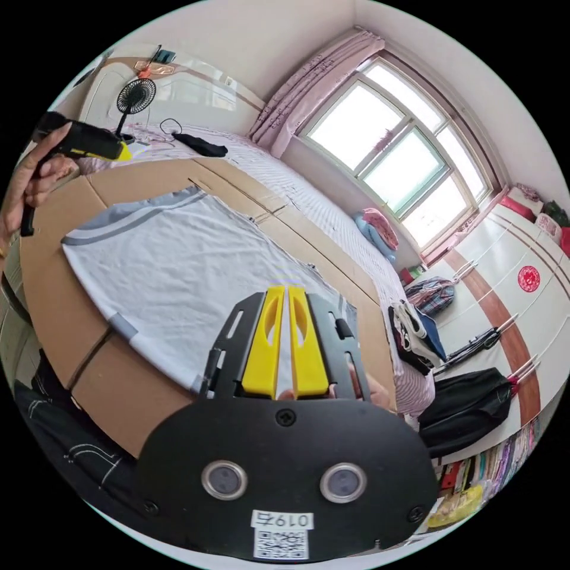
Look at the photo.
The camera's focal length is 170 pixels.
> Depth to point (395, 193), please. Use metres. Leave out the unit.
2.480
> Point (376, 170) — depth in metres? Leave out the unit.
2.341
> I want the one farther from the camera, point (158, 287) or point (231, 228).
point (231, 228)
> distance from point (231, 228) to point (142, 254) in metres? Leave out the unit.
0.290
